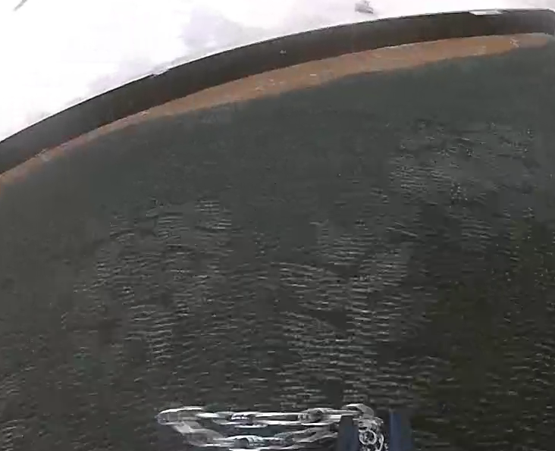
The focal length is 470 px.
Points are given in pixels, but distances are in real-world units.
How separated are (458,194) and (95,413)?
17.1cm

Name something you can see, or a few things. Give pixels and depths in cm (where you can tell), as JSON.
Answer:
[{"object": "dark rug", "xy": [442, 244], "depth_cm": 17.2}, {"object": "silver chain", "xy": [249, 427]}]

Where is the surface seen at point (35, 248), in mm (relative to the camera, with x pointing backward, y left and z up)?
(-228, 132, -7)

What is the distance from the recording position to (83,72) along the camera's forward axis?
4.321 ft

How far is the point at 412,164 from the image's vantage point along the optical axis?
0.214 metres

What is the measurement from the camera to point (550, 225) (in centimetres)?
17.0

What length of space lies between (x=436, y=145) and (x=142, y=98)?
135.0cm

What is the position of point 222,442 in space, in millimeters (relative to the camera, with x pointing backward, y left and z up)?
(-130, 19, -65)

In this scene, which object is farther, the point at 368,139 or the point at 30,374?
the point at 368,139

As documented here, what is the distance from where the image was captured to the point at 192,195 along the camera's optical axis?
8.96 inches

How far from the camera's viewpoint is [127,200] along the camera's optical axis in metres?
0.238

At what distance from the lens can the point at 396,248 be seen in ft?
0.574

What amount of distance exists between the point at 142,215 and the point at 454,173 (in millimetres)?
151

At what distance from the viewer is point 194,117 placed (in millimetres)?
294

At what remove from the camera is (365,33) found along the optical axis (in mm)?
1432

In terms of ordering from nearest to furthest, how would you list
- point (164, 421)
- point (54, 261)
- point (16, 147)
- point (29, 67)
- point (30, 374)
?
point (164, 421)
point (30, 374)
point (54, 261)
point (29, 67)
point (16, 147)

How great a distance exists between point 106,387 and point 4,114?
1499mm
